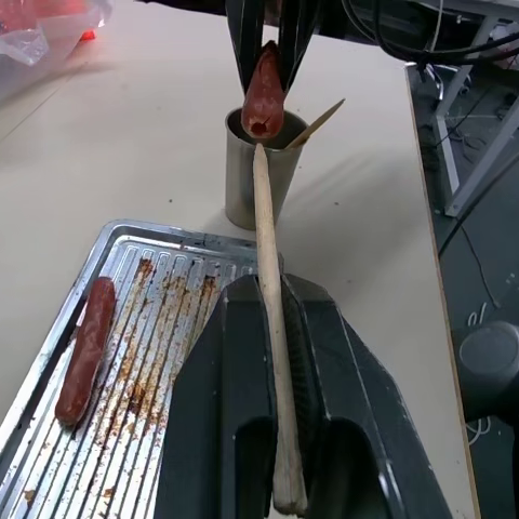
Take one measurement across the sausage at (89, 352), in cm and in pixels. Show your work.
Physical size: about 1.6 cm
Edge pixels: (74, 348), (101, 356)
Size in the image = sqrt((101 - 74)^2 + (356 - 348)^2) = 28 px
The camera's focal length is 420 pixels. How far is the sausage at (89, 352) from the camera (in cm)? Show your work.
Distance from the camera = focal length * physical size / size in the image = 420 * 1.6 / 28 = 24.0 cm
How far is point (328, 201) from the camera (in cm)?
37.9
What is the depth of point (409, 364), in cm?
27.1
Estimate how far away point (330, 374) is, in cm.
6.3
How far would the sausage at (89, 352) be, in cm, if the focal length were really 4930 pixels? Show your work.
Distance from the camera = focal length * physical size / size in the image = 4930 * 1.6 / 28 = 281.7 cm
